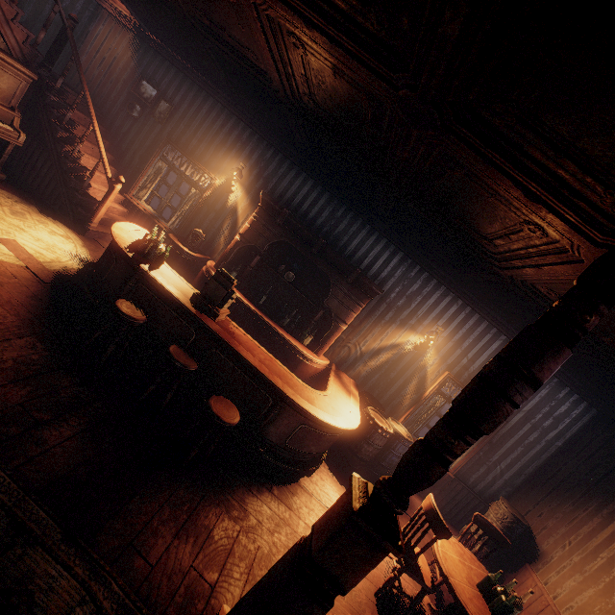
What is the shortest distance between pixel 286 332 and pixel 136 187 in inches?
191

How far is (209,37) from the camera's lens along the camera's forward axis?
434 cm

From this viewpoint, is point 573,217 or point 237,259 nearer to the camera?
point 573,217

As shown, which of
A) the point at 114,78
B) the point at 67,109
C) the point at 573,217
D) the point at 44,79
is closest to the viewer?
the point at 573,217

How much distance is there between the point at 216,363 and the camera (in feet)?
13.5

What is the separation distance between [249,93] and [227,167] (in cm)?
181

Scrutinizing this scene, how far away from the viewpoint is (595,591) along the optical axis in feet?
14.2

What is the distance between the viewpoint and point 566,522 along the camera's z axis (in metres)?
5.24

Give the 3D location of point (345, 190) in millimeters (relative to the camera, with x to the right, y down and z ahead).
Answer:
(781, -2401, 6324)

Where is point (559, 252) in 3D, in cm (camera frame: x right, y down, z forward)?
(222, -49, 270)

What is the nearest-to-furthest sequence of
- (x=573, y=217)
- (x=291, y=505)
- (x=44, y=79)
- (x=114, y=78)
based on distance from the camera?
(x=573, y=217) → (x=291, y=505) → (x=44, y=79) → (x=114, y=78)

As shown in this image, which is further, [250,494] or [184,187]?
[184,187]

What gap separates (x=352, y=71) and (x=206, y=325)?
3.14 meters

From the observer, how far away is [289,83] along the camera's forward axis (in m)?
3.72

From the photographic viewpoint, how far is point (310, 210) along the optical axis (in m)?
6.63

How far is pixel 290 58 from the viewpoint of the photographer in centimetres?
317

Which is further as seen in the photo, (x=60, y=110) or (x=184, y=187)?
(x=184, y=187)

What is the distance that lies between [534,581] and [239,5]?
28.8 ft

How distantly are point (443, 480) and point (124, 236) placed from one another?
7.68 meters

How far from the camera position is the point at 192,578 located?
8.02ft

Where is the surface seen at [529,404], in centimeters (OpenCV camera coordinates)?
(456, 198, 630)

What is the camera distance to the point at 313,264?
665cm

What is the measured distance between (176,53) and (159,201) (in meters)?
5.02
